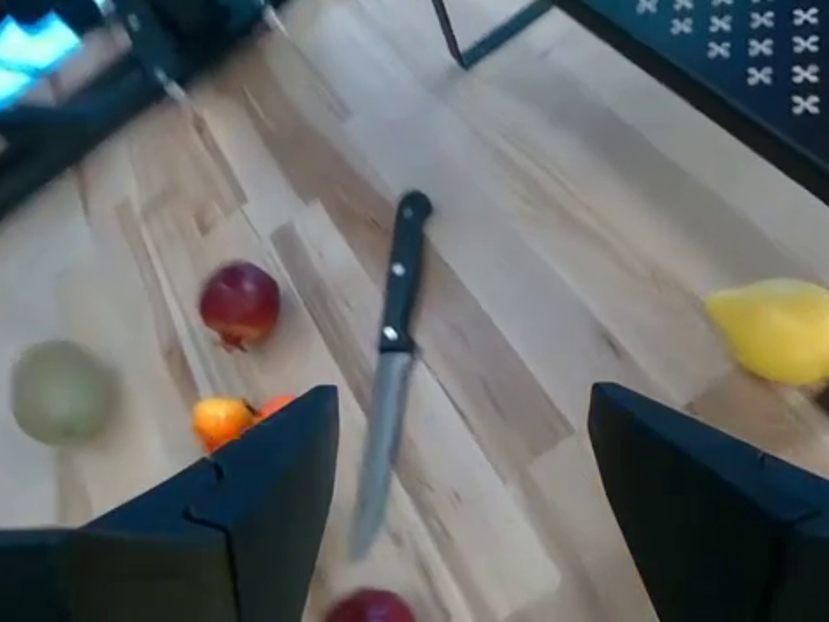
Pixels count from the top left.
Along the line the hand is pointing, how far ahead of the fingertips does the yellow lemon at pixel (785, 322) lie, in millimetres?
120
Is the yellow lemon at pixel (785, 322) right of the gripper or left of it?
right
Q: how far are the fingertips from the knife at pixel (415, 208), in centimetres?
25.4
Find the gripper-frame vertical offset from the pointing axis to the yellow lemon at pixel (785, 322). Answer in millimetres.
down by 31
